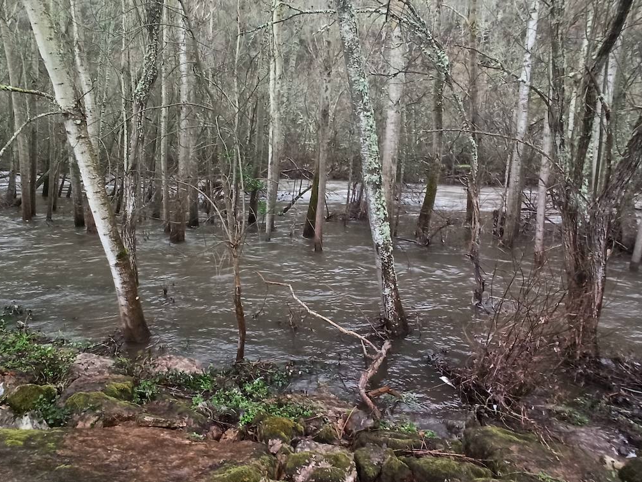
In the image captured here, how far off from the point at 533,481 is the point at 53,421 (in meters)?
4.02

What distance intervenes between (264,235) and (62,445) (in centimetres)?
1151

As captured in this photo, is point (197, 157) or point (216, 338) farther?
point (197, 157)

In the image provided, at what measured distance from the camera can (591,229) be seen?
5.51 meters

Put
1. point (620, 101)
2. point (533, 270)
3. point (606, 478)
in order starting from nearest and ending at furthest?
point (606, 478), point (533, 270), point (620, 101)

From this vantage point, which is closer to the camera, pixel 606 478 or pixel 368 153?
pixel 606 478

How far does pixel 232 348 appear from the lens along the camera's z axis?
6.82 metres

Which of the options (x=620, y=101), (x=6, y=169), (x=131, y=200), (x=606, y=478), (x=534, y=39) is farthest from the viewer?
(x=6, y=169)

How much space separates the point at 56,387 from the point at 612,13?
24.5 ft

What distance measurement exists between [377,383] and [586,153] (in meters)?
3.86

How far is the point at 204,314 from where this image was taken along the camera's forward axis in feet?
26.6

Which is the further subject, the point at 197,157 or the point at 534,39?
the point at 197,157

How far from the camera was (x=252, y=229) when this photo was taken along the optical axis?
15.7 metres

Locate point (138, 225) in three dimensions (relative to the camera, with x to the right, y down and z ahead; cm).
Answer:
(-627, -54, 1508)

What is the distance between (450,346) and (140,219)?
1071 centimetres

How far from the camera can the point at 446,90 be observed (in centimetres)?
1569

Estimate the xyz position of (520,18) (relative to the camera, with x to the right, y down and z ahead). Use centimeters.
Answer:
(570, -639, 1295)

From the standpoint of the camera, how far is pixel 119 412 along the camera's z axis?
13.2 feet

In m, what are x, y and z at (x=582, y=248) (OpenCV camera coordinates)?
(3.24, 0.10, 5.64)

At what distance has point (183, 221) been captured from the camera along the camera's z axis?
1307 cm

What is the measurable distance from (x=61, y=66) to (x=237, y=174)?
656 centimetres

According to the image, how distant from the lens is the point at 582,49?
896cm

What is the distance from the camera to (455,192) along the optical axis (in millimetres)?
25366
